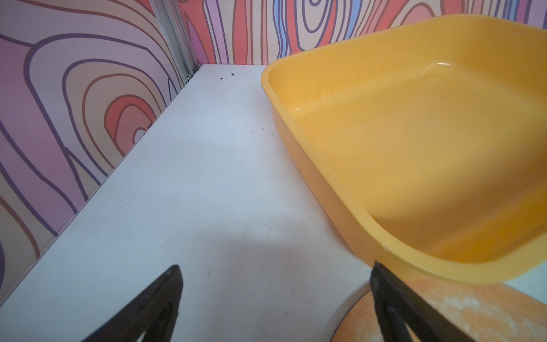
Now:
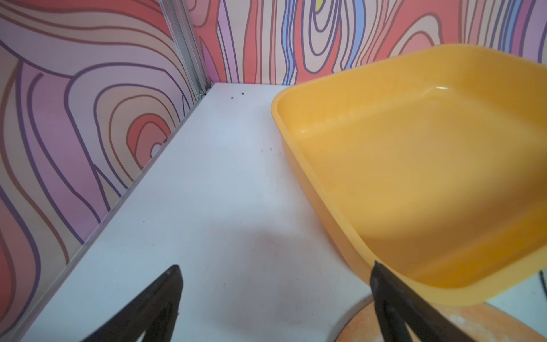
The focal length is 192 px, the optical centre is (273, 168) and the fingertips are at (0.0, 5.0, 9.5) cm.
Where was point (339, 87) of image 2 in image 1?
[337, 59]
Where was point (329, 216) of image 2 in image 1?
[333, 196]
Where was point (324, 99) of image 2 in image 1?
[320, 72]
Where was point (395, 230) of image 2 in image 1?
[403, 208]
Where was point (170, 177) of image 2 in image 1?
[153, 161]
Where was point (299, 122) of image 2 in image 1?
[293, 99]
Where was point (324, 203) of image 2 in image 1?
[327, 182]
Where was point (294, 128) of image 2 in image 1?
[288, 104]
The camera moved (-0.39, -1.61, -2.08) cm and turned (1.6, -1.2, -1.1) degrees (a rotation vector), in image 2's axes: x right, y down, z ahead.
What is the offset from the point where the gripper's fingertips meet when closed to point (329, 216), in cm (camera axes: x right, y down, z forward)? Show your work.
Match in image 1: (333, 196)
Lens distortion: small, but non-square pixels can throw off triangulation
Estimated depth ~ 14.2 cm
Right of the camera ~ 4.1 cm
Down from the camera ~ 3.3 cm
Offset = (right, down, depth) - fingertips = (4.1, 3.3, 14.2) - (0.0, 5.0, 9.5) = (4.1, -1.7, 4.7) cm
If I closed now, would that point be between the fingertips? no
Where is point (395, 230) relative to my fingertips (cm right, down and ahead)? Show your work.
Match in image 1: (403, 208)
Lens distortion: small, but non-square pixels can throw off triangulation
Estimated depth ~ 19.8 cm
Right of the camera ~ 12.7 cm
Down from the camera ~ 6.0 cm
Offset = (right, down, depth) - fingertips = (12.7, 6.0, 19.8) - (0.0, 5.0, 9.5) = (12.7, 1.0, 10.3) cm
If I closed now, would that point be between the fingertips? no
